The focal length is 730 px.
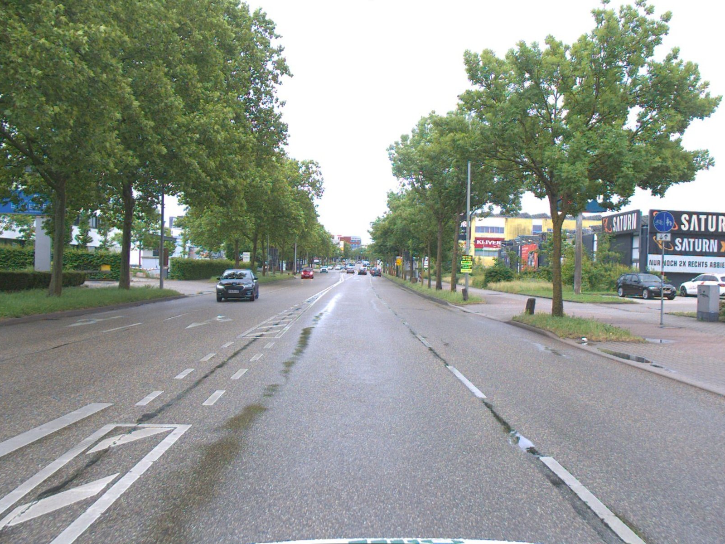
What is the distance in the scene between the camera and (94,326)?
62.7 ft

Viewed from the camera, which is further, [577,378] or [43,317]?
[43,317]

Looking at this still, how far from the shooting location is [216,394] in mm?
8833

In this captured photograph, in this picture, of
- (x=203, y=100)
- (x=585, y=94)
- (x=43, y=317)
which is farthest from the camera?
(x=203, y=100)

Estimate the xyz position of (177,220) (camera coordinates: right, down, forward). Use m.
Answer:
(-18.83, -4.99, 74.66)

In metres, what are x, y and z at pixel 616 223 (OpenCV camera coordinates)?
(21.53, -3.93, 61.77)

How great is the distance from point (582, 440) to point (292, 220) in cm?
5833

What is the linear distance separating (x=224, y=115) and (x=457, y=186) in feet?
61.0

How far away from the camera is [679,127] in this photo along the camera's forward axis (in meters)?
19.4

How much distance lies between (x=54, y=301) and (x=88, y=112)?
260 inches

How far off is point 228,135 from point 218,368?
17.7m

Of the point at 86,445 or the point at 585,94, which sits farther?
the point at 585,94

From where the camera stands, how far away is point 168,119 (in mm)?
23934

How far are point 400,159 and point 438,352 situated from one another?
28858mm

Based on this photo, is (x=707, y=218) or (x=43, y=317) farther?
(x=707, y=218)

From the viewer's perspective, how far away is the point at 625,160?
1732 centimetres

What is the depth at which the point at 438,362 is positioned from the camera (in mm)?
12468

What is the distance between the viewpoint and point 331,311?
25.9m

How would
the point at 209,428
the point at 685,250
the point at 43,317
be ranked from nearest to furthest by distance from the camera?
the point at 209,428 → the point at 43,317 → the point at 685,250

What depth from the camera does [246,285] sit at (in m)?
34.0

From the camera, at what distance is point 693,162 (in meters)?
18.4

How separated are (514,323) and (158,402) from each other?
15.2 m

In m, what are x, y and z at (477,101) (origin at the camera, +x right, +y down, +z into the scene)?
(3.13, -4.42, 19.84)
